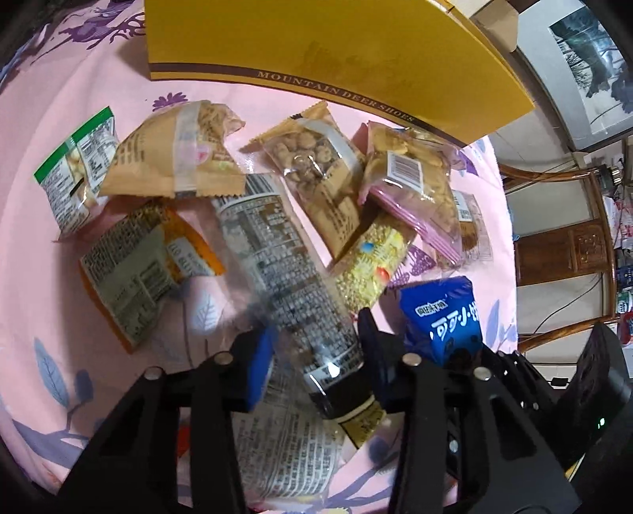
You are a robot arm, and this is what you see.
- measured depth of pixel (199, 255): 10.9 cm
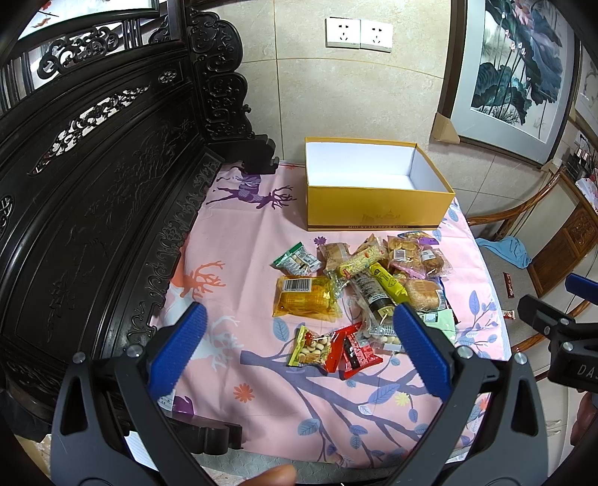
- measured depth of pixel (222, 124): 53.5 cm
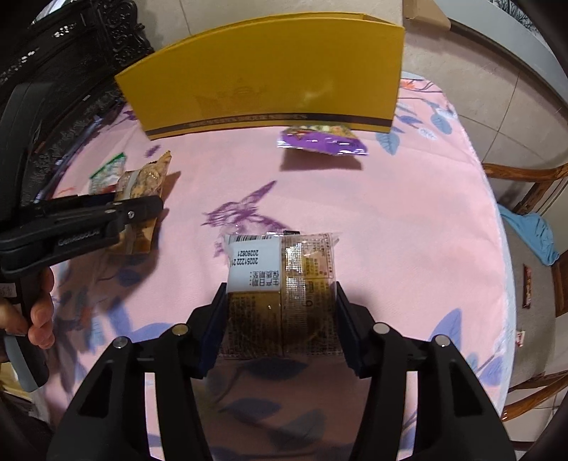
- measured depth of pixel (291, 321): 10.2 cm
